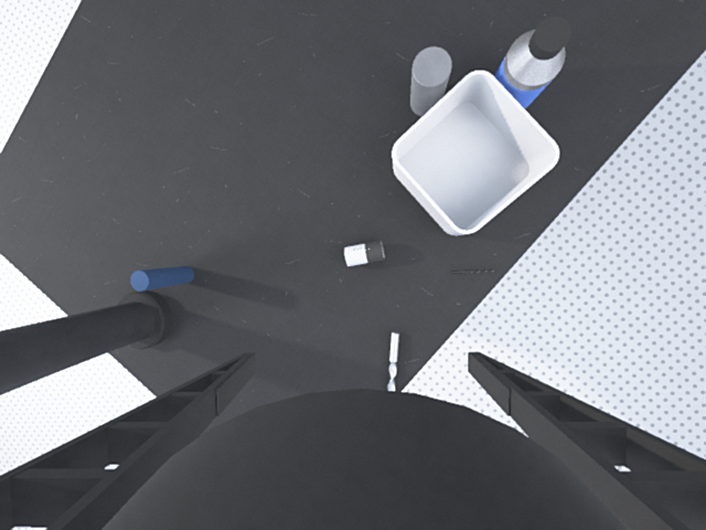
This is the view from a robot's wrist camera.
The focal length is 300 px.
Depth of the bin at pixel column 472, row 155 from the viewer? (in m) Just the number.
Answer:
0.391
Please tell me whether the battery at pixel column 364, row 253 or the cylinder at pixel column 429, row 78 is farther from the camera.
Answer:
battery
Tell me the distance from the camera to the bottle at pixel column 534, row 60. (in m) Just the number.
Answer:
0.289
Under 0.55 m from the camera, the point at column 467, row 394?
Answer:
no
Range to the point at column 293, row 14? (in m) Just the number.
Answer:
0.418
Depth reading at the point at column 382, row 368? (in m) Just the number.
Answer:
0.431
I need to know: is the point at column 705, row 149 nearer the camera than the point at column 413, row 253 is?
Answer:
no
